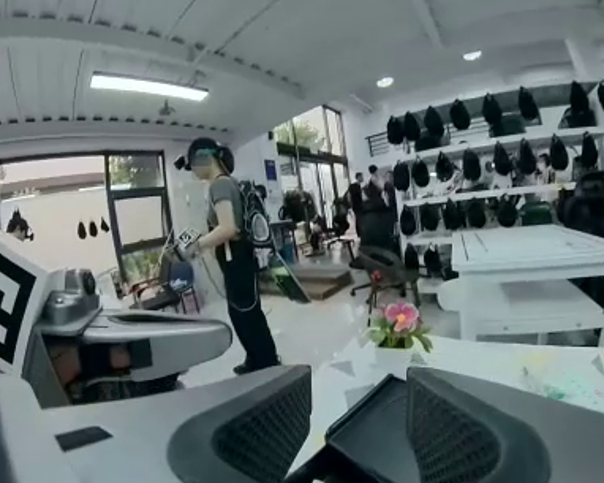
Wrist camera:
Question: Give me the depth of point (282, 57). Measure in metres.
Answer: It's about 2.426 m away.

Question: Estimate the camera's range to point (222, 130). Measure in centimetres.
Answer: 432.4 cm from the camera.

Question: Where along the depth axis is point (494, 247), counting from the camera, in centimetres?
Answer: Roughly 69.4 cm from the viewpoint.

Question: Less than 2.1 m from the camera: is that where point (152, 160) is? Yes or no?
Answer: No.

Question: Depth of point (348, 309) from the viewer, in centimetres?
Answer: 232.9 cm from the camera.

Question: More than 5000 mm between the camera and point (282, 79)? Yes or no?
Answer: No.

